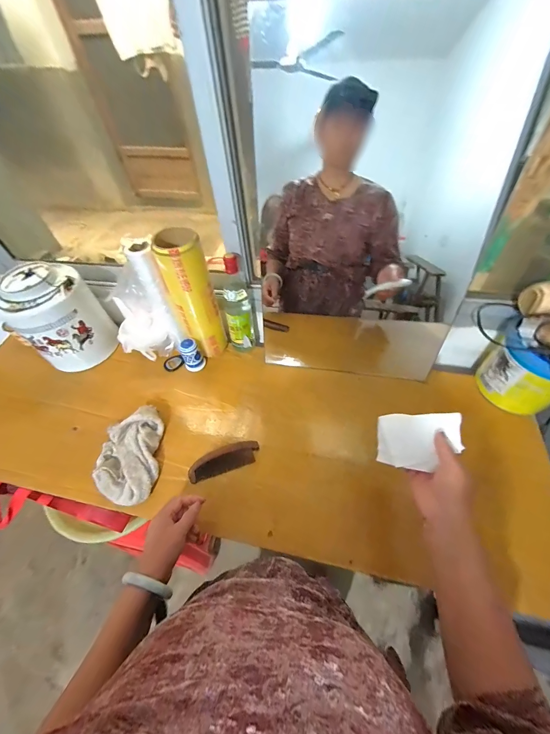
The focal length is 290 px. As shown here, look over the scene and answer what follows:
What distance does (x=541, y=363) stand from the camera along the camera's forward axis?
530 millimetres

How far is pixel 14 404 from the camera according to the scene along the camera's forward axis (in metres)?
0.690

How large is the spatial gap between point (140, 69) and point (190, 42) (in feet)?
5.549

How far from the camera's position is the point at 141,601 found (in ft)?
1.305

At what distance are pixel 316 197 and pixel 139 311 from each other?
0.743 m

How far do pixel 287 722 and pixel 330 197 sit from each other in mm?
1199

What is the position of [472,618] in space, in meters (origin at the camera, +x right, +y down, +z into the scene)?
(0.213, 0.270, 0.310)

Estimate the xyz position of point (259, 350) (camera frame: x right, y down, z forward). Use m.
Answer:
(-0.040, -0.043, 0.754)

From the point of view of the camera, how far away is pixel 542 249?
2.044 feet

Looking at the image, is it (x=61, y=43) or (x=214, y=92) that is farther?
(x=61, y=43)

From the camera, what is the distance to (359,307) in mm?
1123

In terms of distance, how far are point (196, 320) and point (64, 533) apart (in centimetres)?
62.5

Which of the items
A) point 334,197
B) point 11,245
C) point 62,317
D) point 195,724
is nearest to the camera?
point 195,724

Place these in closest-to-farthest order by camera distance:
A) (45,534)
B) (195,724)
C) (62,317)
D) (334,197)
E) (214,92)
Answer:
(195,724), (214,92), (62,317), (334,197), (45,534)

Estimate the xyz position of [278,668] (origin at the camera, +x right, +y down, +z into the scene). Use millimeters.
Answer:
(3, 240, 230)

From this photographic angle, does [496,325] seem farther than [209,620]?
Yes

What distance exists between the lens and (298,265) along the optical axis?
108.6 centimetres

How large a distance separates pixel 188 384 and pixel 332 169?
33.73 inches

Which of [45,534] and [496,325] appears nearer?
[496,325]

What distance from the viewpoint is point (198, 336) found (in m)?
0.713

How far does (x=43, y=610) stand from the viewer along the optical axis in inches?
47.72

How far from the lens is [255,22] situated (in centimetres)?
160.0

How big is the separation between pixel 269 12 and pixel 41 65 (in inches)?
53.49
